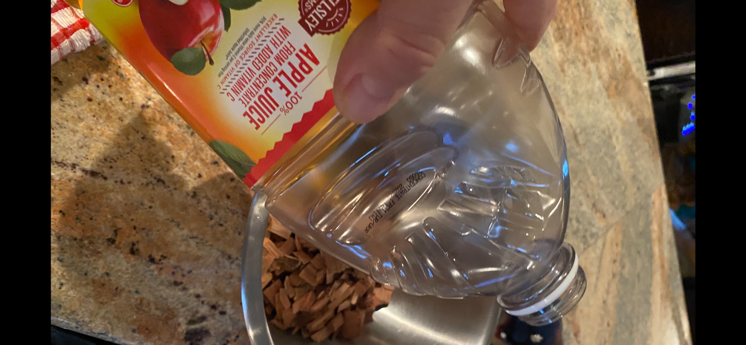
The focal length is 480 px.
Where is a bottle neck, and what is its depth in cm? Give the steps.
Location: (549, 292)
Endpoints: (518, 317), (579, 267)
Size in the image = sqrt((579 - 518)**2 + (317 - 267)**2) = 79 px
True size ~ 3.9 cm
Distance from the camera = focal length * true size / size in the image = 480 * 3.9 / 79 = 23.7 cm
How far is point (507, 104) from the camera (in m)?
0.219
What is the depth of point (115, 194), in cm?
25.1
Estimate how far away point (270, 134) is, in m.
0.185
